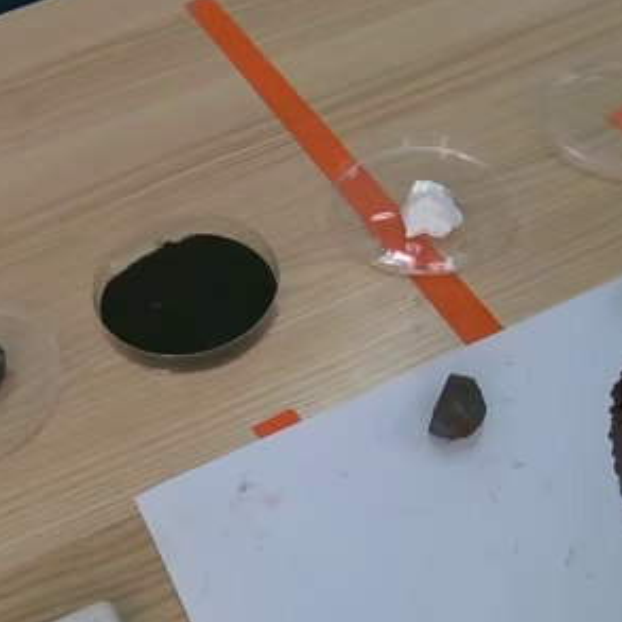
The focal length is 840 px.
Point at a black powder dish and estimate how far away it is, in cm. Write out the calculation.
Pixel: (187, 294)
Edge pixels: (103, 321), (276, 270)
Span in pixels = sqrt((276 - 103)^2 + (321 - 270)^2) = 180 px
Actual span ≈ 8.7 cm
Depth = focal length * actual span / span in pixels = 840 * 8.7 / 180 = 40.6 cm
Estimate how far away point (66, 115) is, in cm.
50.0
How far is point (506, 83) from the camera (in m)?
0.469
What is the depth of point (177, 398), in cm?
37.2
